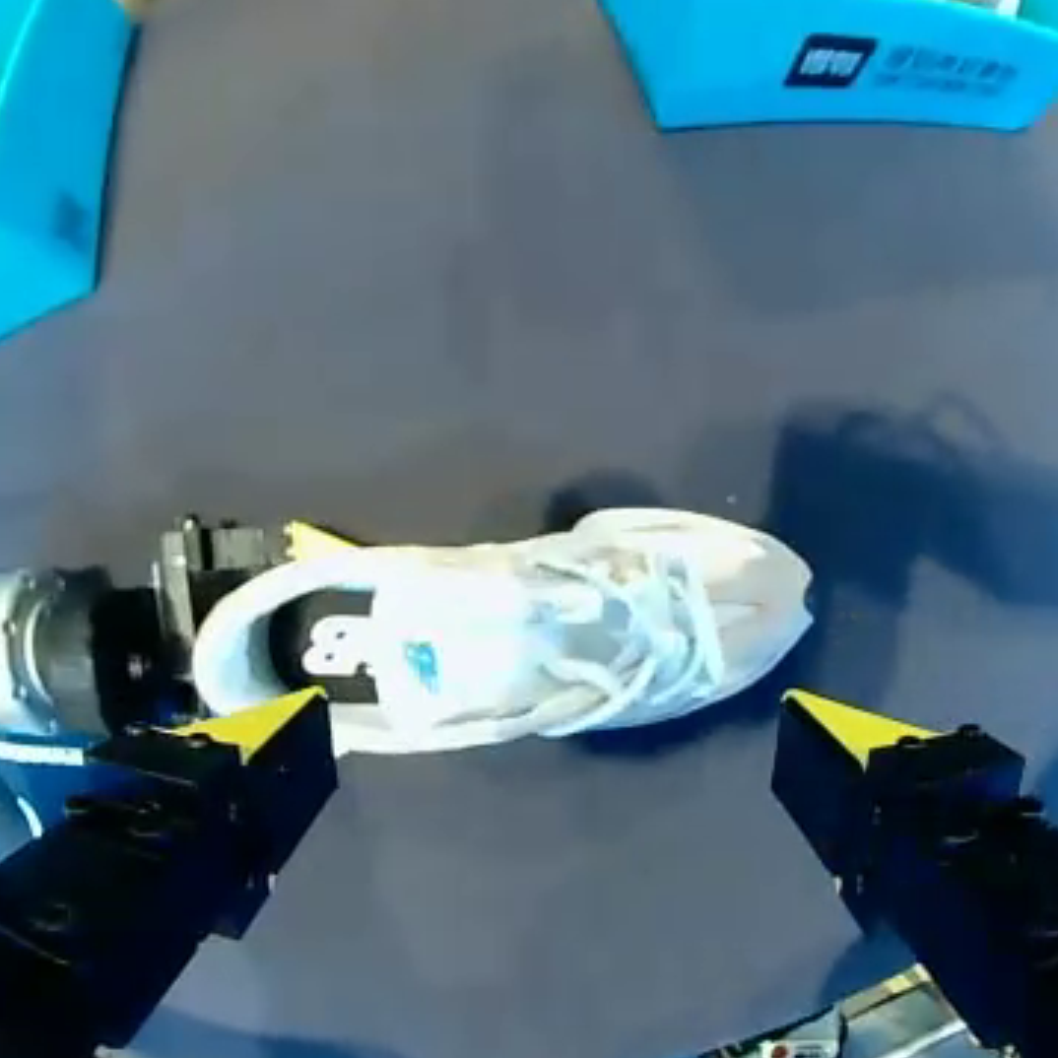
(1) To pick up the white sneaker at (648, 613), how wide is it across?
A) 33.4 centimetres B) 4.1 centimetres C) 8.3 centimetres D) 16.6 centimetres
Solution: C
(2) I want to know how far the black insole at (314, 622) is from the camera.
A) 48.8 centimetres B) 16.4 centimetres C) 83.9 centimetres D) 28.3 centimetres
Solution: D
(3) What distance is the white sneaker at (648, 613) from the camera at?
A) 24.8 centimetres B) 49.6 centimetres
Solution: A
